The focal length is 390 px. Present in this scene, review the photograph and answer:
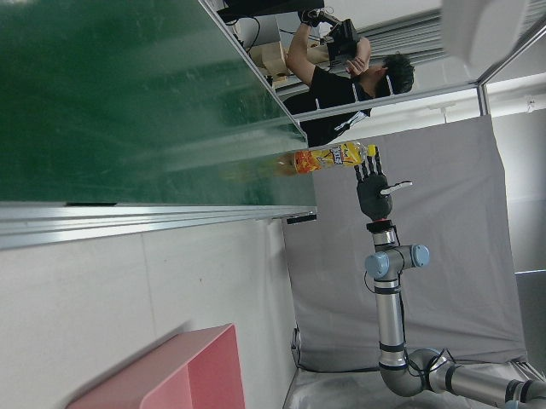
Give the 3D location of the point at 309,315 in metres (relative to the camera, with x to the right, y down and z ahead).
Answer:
(0.159, 0.514, 1.808)

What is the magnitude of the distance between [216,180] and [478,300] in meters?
1.566

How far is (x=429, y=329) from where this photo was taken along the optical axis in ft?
5.512

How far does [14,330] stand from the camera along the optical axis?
1.316ft

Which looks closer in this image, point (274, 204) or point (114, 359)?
point (114, 359)

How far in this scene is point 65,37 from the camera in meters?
0.218

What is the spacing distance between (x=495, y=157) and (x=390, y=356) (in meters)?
0.947

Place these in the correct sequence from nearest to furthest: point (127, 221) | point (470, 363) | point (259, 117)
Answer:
point (127, 221) → point (259, 117) → point (470, 363)

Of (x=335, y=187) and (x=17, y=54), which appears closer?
(x=17, y=54)

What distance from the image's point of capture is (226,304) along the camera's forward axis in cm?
99.0

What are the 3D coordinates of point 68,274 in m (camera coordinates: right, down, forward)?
(-0.254, 0.088, 0.486)

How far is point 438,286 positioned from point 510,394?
0.621 meters

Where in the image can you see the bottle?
(328, 158)

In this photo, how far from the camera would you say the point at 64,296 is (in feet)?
1.551

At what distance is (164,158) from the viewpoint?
0.320 m

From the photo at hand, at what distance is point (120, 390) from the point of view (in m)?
0.461

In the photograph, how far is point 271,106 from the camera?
2.917ft

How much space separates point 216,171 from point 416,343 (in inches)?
61.29

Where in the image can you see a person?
[340, 79]
